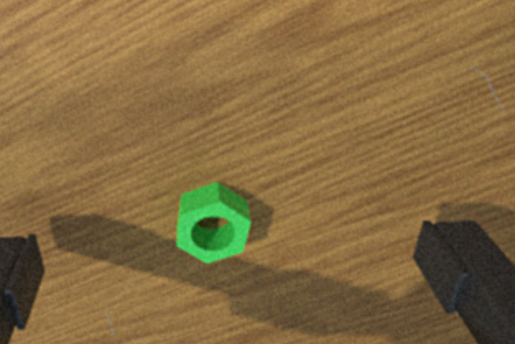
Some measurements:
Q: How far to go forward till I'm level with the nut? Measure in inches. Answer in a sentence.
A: Looking down the gripper's axis, the fingertips are behind the nut by 0.4 in.
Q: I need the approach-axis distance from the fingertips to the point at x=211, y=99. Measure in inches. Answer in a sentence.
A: The axial distance from the jaws to the point at x=211, y=99 is 0.6 in.
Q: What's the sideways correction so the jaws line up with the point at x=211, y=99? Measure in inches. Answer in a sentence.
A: In the left-right direction, the point at x=211, y=99 is displaced from the claw by 0.2 in left.
